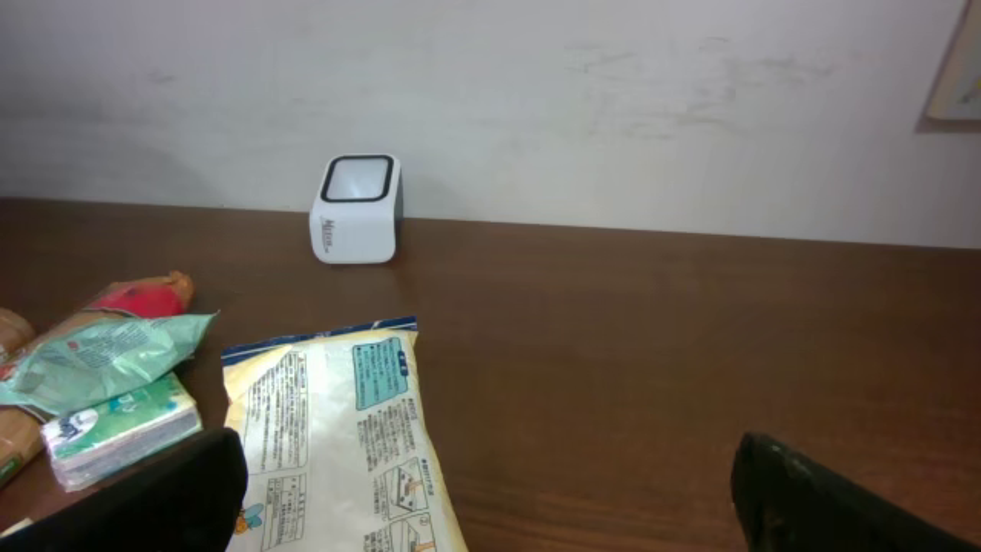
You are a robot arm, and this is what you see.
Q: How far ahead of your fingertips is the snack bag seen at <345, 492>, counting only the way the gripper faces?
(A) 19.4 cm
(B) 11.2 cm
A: B
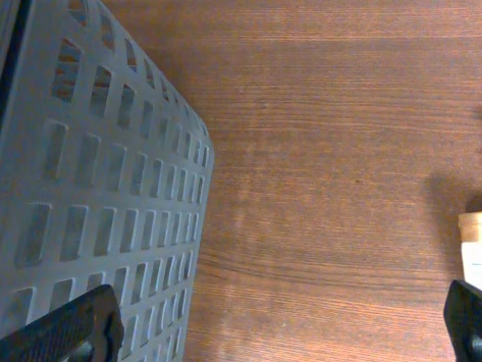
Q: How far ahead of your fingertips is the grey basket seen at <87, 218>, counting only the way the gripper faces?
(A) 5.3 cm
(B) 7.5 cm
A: B
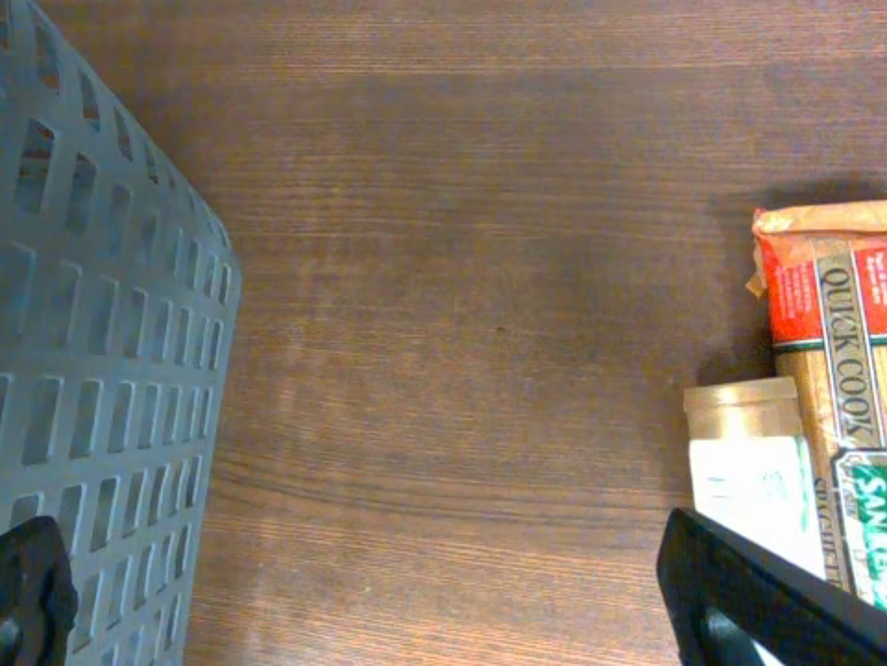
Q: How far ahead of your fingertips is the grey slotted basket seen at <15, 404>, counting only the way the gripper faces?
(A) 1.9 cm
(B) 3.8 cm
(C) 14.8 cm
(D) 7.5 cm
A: D
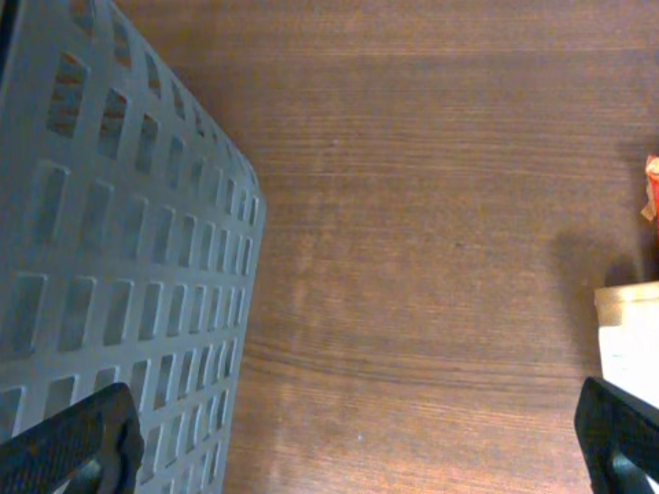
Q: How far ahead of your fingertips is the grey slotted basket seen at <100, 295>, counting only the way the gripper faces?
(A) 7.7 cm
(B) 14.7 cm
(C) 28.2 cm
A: A
